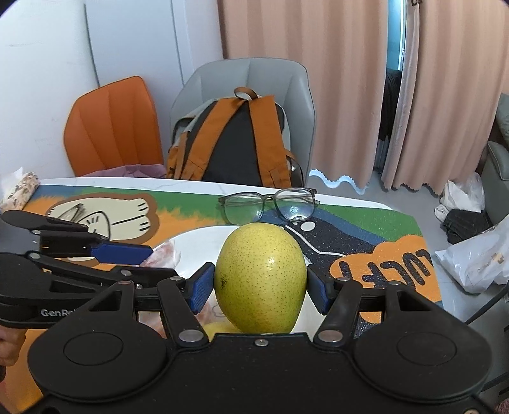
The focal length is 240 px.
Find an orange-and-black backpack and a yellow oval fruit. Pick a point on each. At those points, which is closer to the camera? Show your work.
Orange-and-black backpack: pixel (230, 141), depth ~ 58.5 cm
Yellow oval fruit: pixel (260, 267), depth ~ 11.7 cm
Compare the depths: 11.7 < 58.5
Closer to the camera: yellow oval fruit
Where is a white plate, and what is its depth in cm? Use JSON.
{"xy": [198, 246], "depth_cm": 25.7}
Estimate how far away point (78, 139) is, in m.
0.778
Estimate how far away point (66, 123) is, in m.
0.739
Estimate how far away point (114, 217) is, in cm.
34.9
